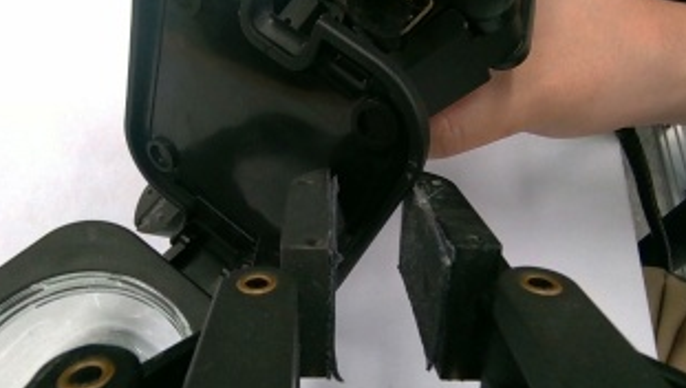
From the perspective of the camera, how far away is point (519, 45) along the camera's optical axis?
127mm

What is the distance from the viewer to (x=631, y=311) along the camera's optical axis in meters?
0.258

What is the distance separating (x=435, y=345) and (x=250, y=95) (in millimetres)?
71

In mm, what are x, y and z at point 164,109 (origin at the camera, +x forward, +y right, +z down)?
(138, -52, -25)

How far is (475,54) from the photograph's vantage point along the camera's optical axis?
0.123m

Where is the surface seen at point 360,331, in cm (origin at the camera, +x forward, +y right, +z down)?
(21.9, 0.8, 6.3)

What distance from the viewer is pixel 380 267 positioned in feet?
0.770

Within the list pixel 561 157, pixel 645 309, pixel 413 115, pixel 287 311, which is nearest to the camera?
pixel 287 311

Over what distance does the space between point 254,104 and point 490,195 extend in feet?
0.606

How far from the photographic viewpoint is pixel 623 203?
0.946 ft

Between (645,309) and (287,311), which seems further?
(645,309)

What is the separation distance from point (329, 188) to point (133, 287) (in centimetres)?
5.9

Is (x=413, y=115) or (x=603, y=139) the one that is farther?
(x=603, y=139)

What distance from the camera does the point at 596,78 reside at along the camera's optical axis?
158 mm

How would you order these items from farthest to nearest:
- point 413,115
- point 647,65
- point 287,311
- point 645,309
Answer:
1. point 645,309
2. point 647,65
3. point 413,115
4. point 287,311

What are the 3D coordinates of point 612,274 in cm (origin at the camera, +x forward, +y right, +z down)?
(26.5, 14.6, 4.4)

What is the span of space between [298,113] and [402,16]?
3.6 centimetres

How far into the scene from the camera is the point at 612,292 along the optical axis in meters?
0.260

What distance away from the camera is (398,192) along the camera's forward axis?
4.16 inches

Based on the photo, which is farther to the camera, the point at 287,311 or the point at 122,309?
the point at 122,309

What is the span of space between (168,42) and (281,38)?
0.039 m

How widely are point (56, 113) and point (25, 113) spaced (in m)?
0.014

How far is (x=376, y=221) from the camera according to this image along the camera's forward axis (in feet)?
0.380
